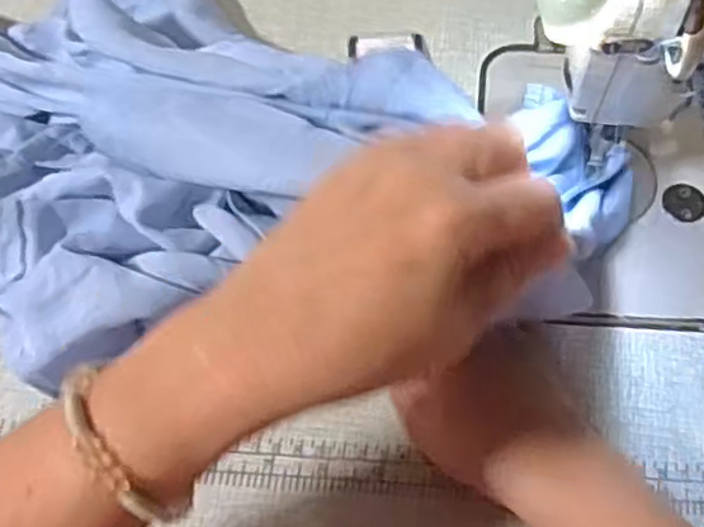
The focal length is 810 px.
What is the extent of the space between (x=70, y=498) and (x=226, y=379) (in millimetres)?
53

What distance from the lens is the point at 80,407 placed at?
25.3 centimetres

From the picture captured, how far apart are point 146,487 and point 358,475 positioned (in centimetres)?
15.7

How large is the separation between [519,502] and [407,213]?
0.142m

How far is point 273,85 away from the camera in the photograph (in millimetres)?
394

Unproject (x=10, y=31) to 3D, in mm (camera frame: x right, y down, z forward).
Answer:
(-198, -138, 506)

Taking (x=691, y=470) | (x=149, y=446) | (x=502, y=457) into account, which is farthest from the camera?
(x=691, y=470)

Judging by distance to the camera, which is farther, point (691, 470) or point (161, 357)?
point (691, 470)

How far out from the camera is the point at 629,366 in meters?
0.389

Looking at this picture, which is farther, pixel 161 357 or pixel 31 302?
pixel 31 302

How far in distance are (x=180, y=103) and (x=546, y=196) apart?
0.637 feet

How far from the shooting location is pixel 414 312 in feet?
0.791

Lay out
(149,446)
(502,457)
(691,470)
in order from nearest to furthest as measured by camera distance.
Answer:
(149,446), (502,457), (691,470)

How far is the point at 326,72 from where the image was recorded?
38.5cm

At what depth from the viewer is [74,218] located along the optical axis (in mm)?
416

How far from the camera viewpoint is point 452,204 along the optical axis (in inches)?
9.64

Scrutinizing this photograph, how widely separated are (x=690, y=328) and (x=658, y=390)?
39 mm

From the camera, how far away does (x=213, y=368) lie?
244 mm

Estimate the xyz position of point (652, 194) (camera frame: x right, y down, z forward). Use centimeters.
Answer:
(16.7, -3.8, 43.0)

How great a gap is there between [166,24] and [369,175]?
276 mm

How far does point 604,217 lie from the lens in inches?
15.23

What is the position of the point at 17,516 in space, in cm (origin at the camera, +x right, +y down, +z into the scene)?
(-9.1, 7.0, 24.7)

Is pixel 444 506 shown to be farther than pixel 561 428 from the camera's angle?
Yes
